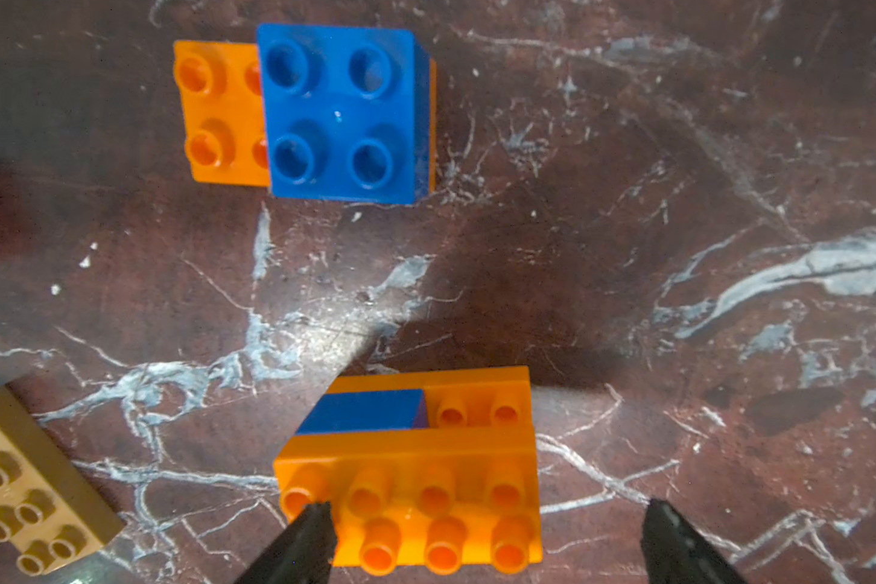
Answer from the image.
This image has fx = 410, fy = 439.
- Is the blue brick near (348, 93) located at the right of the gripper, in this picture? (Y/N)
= N
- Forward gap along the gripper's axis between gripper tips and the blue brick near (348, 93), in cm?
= 2.8
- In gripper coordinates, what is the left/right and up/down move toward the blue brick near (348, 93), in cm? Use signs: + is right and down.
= [-2.9, -8.4]
